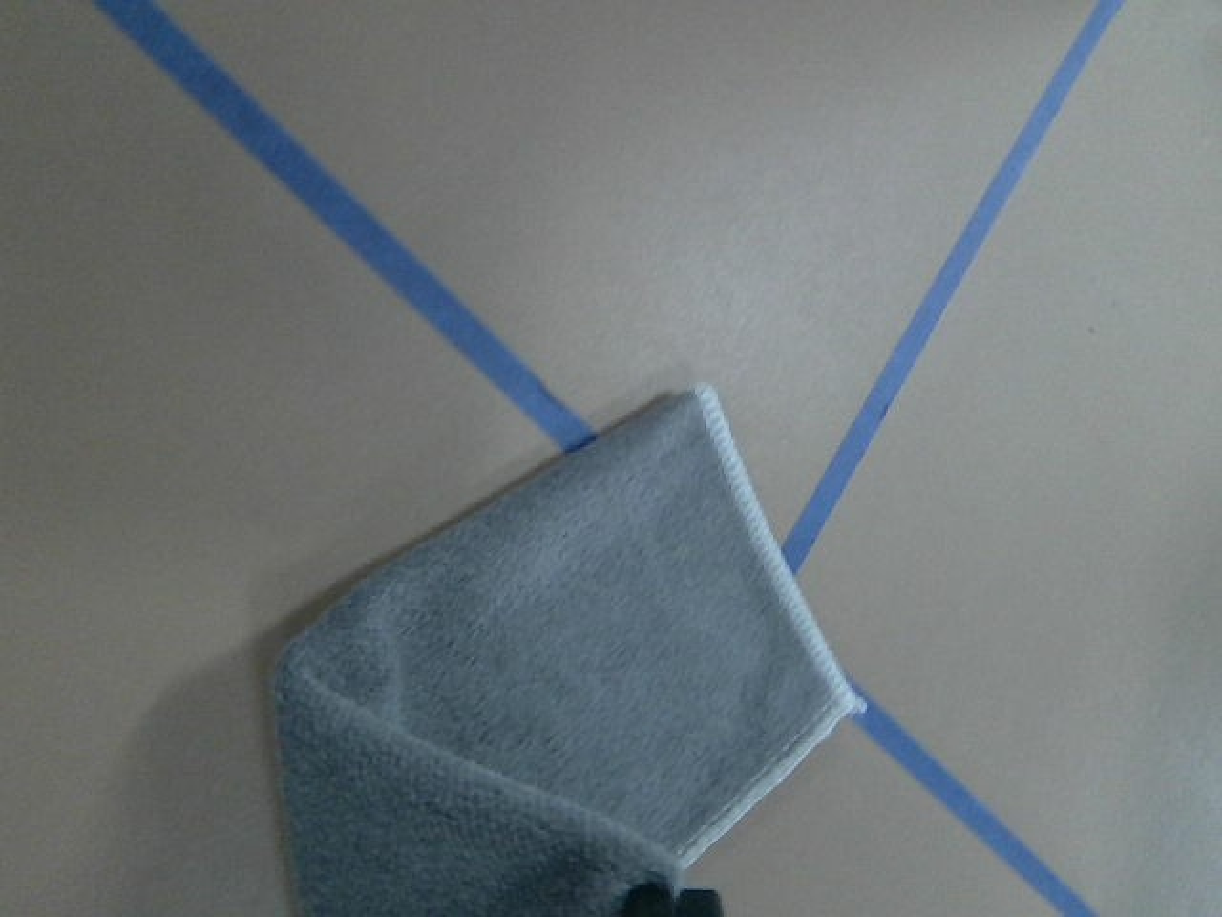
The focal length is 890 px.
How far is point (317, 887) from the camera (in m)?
0.206
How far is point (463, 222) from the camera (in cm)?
23.6
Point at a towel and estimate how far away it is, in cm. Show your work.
Position in the image: (531, 717)
Endpoints: (295, 859), (790, 575)
Span in pixels = √((790 - 295)² + (859 - 575)²) = 571 px
Real span ≈ 16.1 cm
Depth = focal length × real span / span in pixels = 890 × 16.1 / 571 = 25.1 cm
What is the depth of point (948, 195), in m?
0.327
